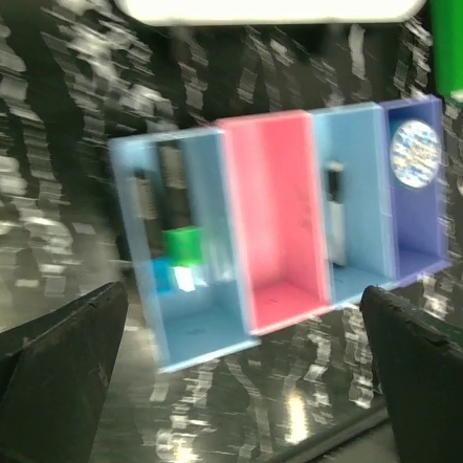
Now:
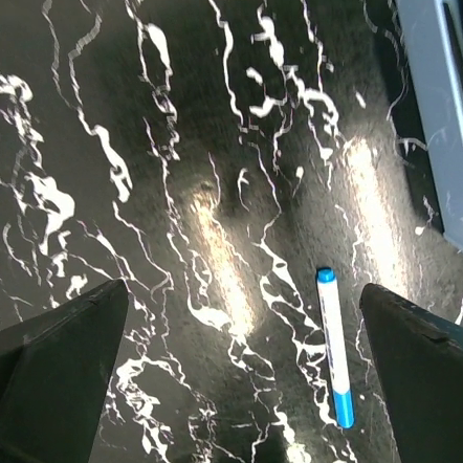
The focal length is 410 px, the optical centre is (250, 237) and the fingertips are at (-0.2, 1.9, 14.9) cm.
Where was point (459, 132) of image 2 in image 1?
[144, 261]
